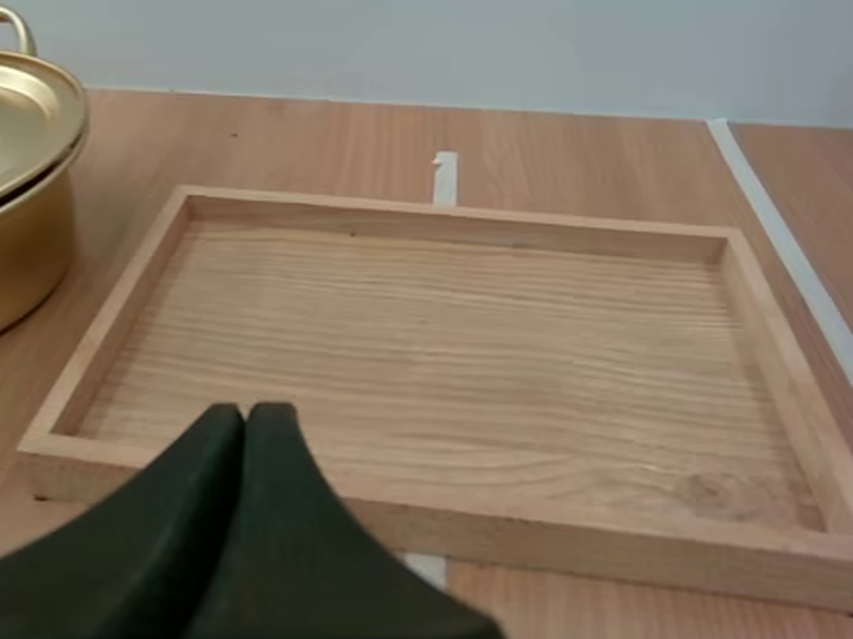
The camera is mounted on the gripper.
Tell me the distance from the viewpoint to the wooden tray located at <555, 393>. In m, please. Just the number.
0.27
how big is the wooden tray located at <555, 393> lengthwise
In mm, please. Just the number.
259
